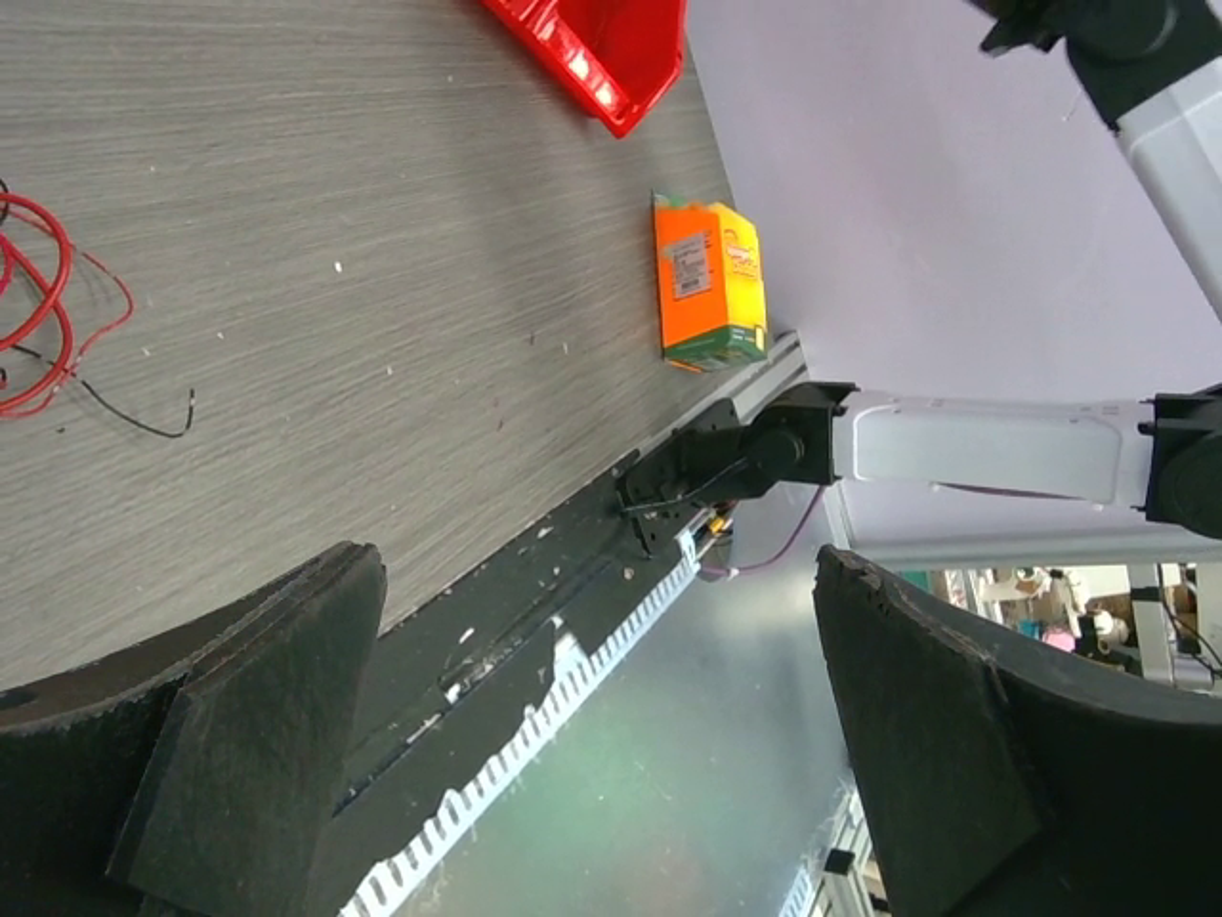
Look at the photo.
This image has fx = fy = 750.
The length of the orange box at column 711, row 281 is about 138 millimetres.
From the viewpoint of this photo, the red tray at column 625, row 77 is 602 millimetres away.
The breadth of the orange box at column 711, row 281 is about 89 millimetres.
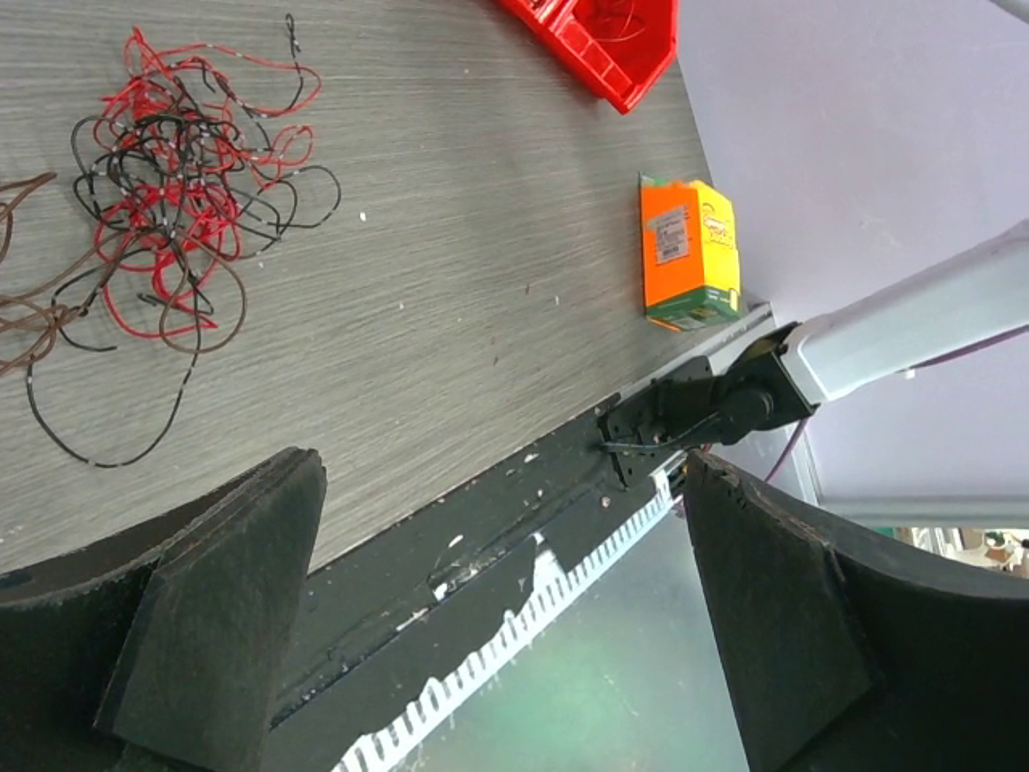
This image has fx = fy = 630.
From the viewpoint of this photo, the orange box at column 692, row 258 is 589 millimetres away.
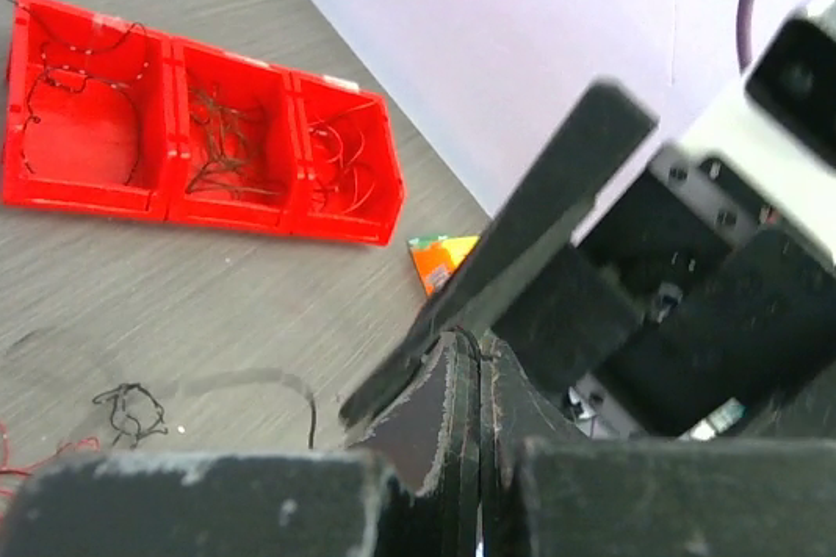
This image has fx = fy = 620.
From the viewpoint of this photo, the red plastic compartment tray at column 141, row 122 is 604 millimetres away.
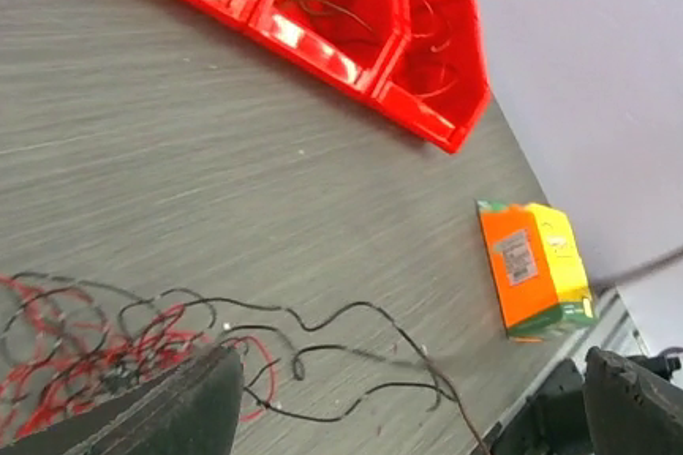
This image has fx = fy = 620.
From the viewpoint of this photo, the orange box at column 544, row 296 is 604 millimetres away.
